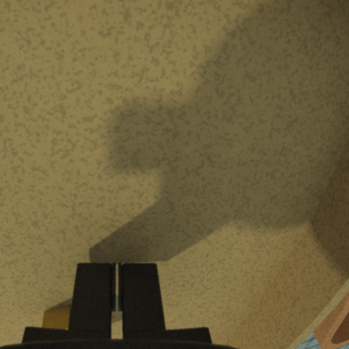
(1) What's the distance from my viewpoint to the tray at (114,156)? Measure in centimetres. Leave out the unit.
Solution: 8.7
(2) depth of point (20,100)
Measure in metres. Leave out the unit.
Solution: 0.073
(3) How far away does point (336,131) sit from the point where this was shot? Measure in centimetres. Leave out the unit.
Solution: 10.0
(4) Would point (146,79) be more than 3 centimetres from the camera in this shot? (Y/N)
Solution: Y
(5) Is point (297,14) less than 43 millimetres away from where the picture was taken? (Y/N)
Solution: N
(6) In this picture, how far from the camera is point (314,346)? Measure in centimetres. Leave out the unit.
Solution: 21.4
